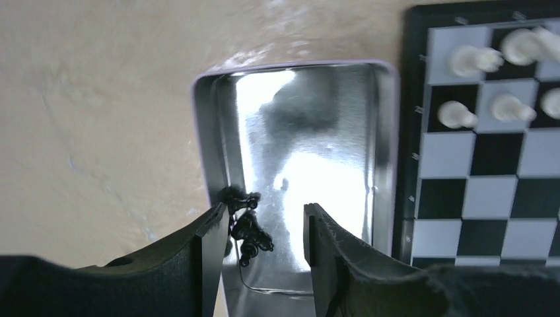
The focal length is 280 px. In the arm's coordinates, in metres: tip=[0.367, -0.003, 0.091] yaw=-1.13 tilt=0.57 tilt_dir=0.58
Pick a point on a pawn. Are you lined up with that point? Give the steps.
Pawn: at (508, 109)
Spot straight below the gripper: (282, 168)
Offset right in the picture ~ 0.142 m
Offset up in the picture ~ 0.049 m
Picture right, in the arm's axes = (cos(yaw), sin(yaw)) = (cos(-1.13), sin(-1.13)) = (0.427, -0.904)
Picture up, in the arm's axes = (-sin(yaw), cos(yaw)) = (0.904, 0.427)
Move = offset right * picture right + offset up * picture up = 0.142 * (0.427, -0.904) + 0.049 * (0.904, 0.427) = (0.105, -0.107) m
New position = tip + move = (0.367, -0.003) + (0.105, -0.107) = (0.472, -0.110) m
Distance to move = sqrt(0.105**2 + (-0.107)**2) = 0.150 m
Lined up (within 0.02 m)? 0.150 >= 0.02, so no
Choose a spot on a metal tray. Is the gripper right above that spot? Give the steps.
Metal tray: at (298, 120)
Spot straight below the gripper: (282, 168)
Offset right in the picture ~ 0.012 m
Offset up in the picture ~ 0.037 m
Picture right, in the arm's axes = (cos(yaw), sin(yaw)) = (cos(-1.13), sin(-1.13)) = (0.427, -0.904)
Picture up, in the arm's axes = (-sin(yaw), cos(yaw)) = (0.904, 0.427)
Move = offset right * picture right + offset up * picture up = 0.012 * (0.427, -0.904) + 0.037 * (0.904, 0.427) = (0.039, 0.005) m
New position = tip + move = (0.367, -0.003) + (0.039, 0.005) = (0.406, 0.002) m
Distance to move = sqrt(0.039**2 + 0.005**2) = 0.039 m
Lined up (within 0.02 m)? 0.039 >= 0.02, so no
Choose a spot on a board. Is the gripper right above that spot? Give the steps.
Board: at (477, 209)
Spot straight below the gripper: (282, 168)
Offset right in the picture ~ 0.140 m
Offset up in the picture ~ -0.022 m
Picture right, in the arm's axes = (cos(yaw), sin(yaw)) = (cos(-1.13), sin(-1.13)) = (0.427, -0.904)
Picture up, in the arm's axes = (-sin(yaw), cos(yaw)) = (0.904, 0.427)
Move = offset right * picture right + offset up * picture up = 0.140 * (0.427, -0.904) + (-0.022) * (0.904, 0.427) = (0.040, -0.136) m
New position = tip + move = (0.367, -0.003) + (0.040, -0.136) = (0.407, -0.139) m
Distance to move = sqrt(0.040**2 + (-0.136)**2) = 0.142 m
Lined up (within 0.02 m)? 0.142 >= 0.02, so no
